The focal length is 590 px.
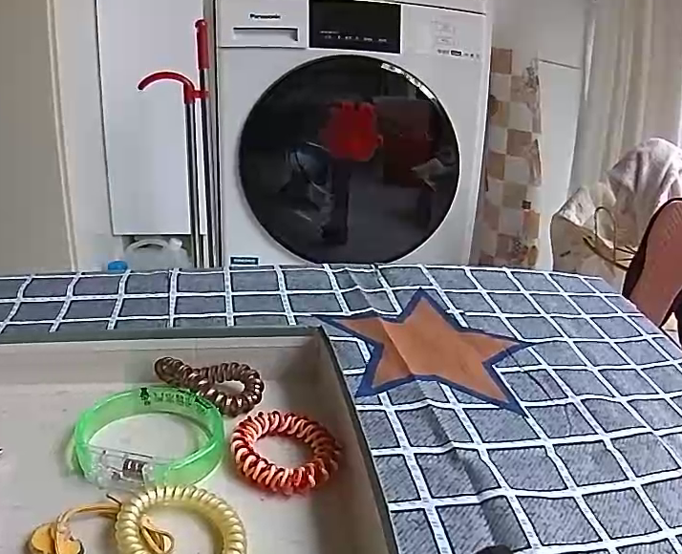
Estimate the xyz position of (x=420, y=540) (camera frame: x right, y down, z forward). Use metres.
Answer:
(0.040, 0.115, 0.243)

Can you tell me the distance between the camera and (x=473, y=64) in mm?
1277

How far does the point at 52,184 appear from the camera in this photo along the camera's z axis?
993mm

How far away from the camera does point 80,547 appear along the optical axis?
0.21m

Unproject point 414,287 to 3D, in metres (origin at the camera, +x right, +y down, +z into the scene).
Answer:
(0.062, 0.008, 0.494)

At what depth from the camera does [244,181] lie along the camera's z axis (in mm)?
1317

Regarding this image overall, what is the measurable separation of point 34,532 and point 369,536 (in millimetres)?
142

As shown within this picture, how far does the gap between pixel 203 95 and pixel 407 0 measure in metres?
0.51

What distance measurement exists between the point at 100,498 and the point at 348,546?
0.380 feet

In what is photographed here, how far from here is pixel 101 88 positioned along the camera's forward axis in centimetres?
123.3

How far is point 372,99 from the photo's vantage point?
127.8 cm

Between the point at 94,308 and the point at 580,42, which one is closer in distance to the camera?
the point at 94,308

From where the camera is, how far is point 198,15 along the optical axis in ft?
3.92

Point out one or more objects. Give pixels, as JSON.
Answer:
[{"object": "orange coil tie", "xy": [286, 453]}, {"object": "brown coil tie", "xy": [212, 379]}, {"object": "yellow coil tie", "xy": [181, 539]}, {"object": "green bangle", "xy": [150, 436]}]

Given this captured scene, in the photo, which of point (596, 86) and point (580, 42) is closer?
point (596, 86)

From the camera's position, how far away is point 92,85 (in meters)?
1.17

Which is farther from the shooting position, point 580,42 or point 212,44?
point 580,42

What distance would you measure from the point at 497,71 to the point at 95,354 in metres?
1.28
